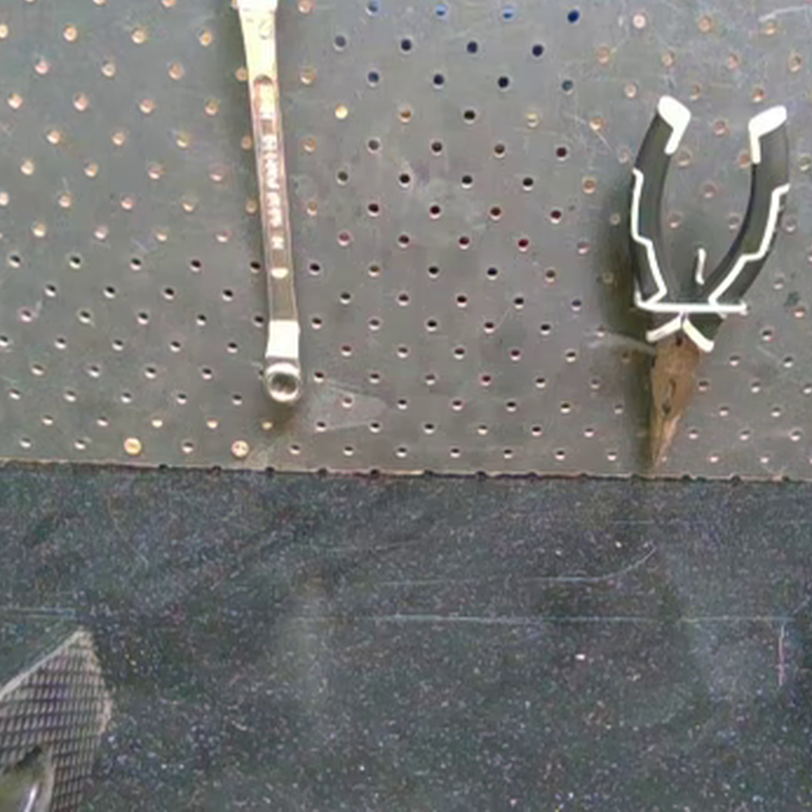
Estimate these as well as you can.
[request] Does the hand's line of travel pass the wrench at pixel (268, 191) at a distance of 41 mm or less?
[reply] no
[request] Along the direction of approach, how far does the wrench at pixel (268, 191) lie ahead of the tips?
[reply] about 238 mm
